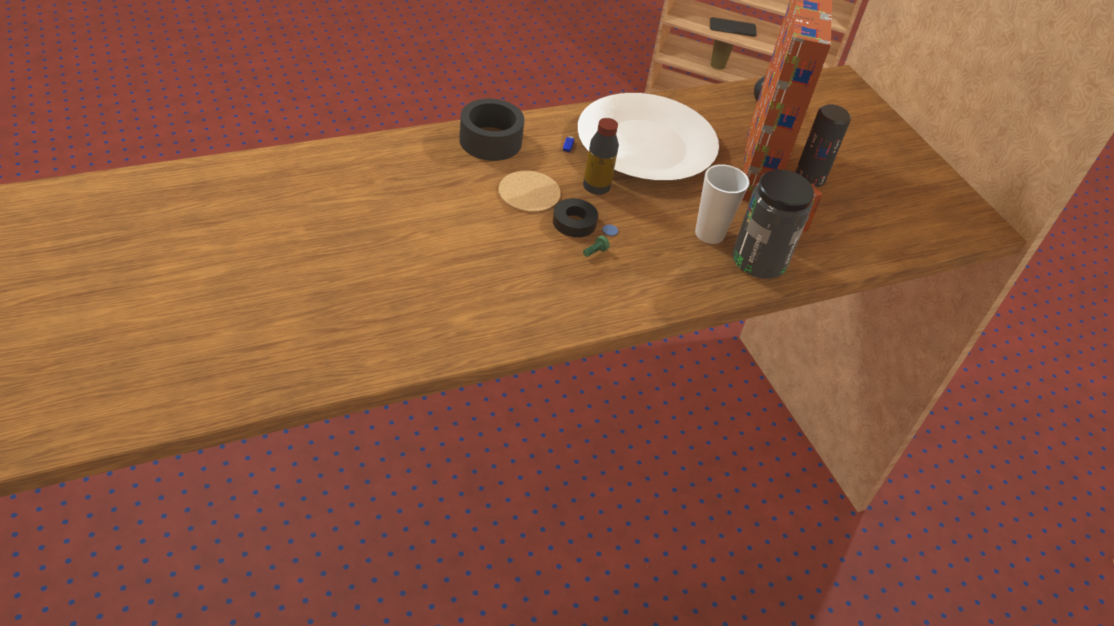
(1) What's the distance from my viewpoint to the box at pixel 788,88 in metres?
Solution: 1.40
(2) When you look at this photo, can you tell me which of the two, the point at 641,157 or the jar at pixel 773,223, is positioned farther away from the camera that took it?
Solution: point at 641,157
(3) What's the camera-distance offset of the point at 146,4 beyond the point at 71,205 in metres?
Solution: 1.85
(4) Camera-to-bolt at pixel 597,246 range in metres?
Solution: 1.42
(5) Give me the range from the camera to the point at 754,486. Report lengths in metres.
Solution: 2.17
